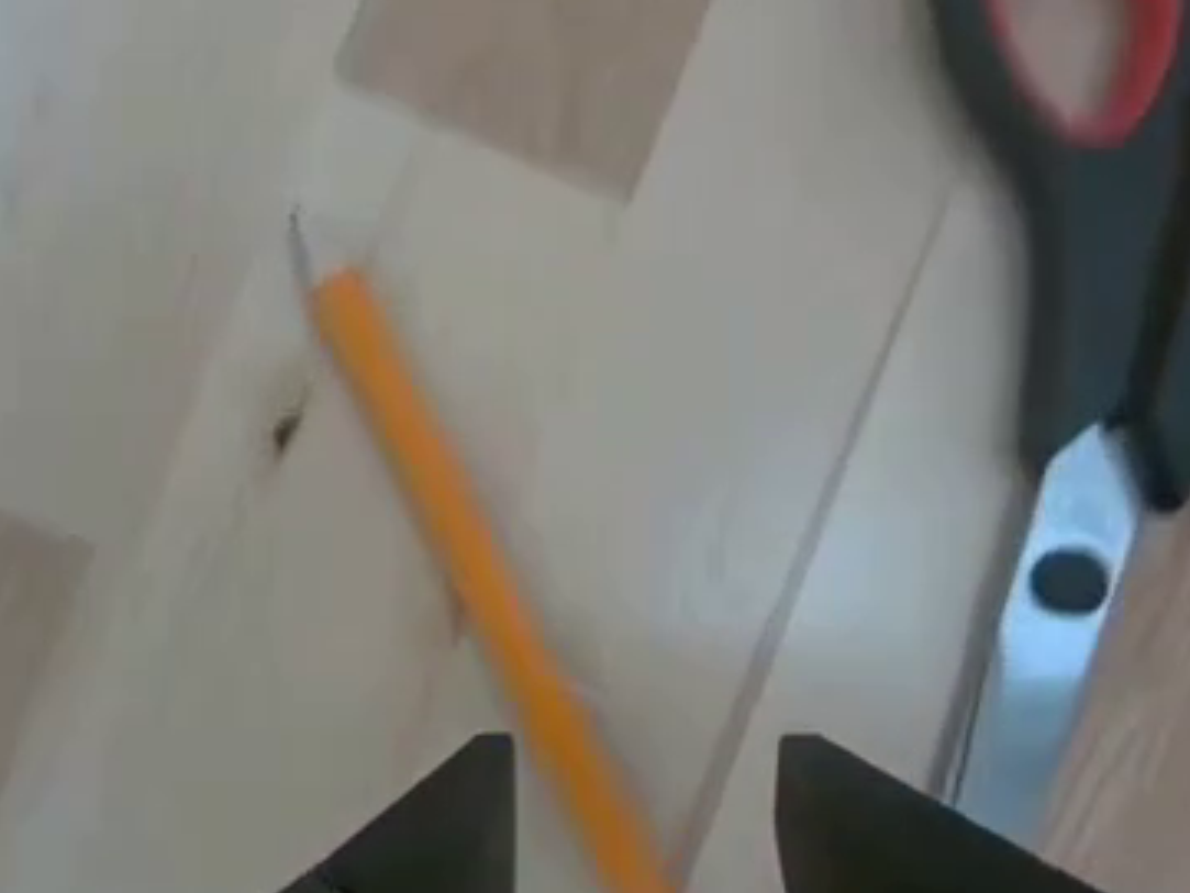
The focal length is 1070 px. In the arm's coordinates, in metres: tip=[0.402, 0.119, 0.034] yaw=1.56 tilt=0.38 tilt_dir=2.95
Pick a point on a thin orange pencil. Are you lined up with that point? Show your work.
Thin orange pencil: at (529, 703)
Spot straight below the gripper: (597, 723)
Error right in the picture ≈ -0.010 m
Error up in the picture ≈ 0.004 m
Picture right, in the arm's axes = (cos(yaw), sin(yaw)) = (cos(1.56), sin(1.56)) = (0.011, 1.000)
Picture up, in the arm's axes = (-sin(yaw), cos(yaw)) = (-1.000, 0.011)
Move = error right × picture right + error up × picture up = -0.010 × (0.011, 1.000) + 0.004 × (-1.000, 0.011) = (-0.004, -0.010) m
New position = tip + move = (0.402, 0.119) + (-0.004, -0.010) = (0.398, 0.109) m
Distance to move = √((-0.004)² + (-0.010)²) = 0.011 m
Lined up (within 0.02 m)? 0.011 < 0.02, so yes
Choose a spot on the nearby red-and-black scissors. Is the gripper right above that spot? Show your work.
Nearby red-and-black scissors: at (1155, 235)
Spot straight below the gripper: (597, 723)
Error right in the picture ≈ 0.079 m
Error up in the picture ≈ 0.071 m
Picture right, in the arm's axes = (cos(yaw), sin(yaw)) = (cos(1.56), sin(1.56)) = (0.011, 1.000)
Picture up, in the arm's axes = (-sin(yaw), cos(yaw)) = (-1.000, 0.011)
Move = error right × picture right + error up × picture up = 0.079 × (0.011, 1.000) + 0.071 × (-1.000, 0.011) = (-0.070, 0.080) m
New position = tip + move = (0.402, 0.119) + (-0.070, 0.080) = (0.332, 0.199) m
Distance to move = √((-0.070)² + 0.080²) = 0.106 m
Lined up (within 0.02 m)? 0.106 ≥ 0.02, so no
